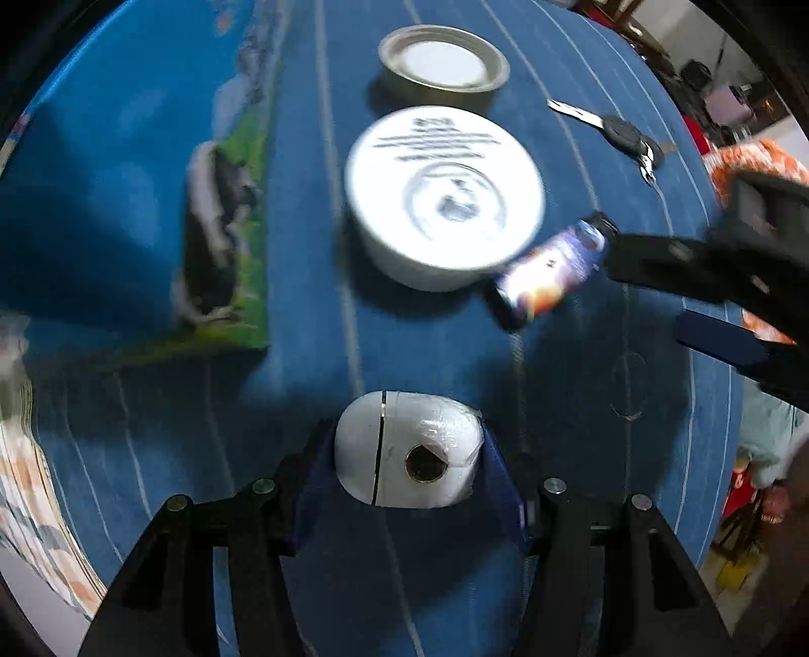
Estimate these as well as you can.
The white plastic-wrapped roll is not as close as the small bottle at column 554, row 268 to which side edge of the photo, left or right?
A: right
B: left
A
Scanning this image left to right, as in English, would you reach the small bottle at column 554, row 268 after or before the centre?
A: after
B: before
A
